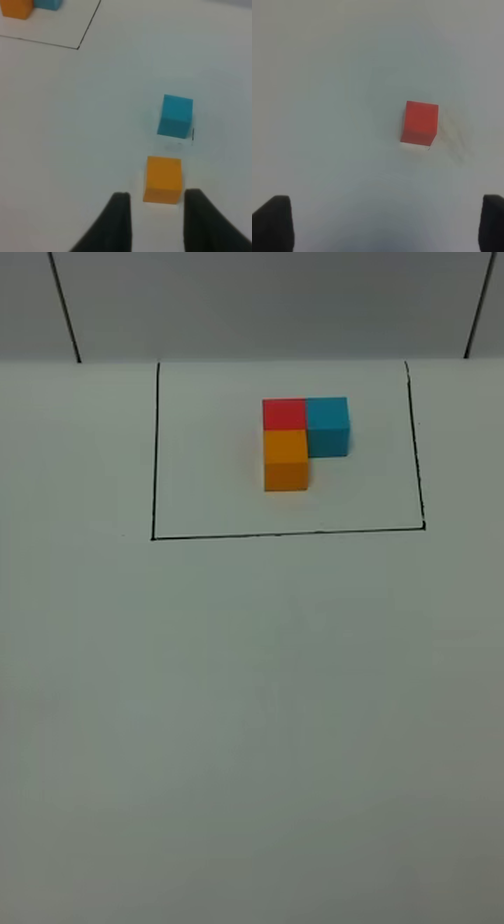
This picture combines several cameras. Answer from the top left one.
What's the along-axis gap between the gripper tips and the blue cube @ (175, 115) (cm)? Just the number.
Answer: 28.5
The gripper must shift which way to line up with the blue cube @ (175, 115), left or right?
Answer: right
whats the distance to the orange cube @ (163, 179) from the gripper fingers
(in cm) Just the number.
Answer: 23.3
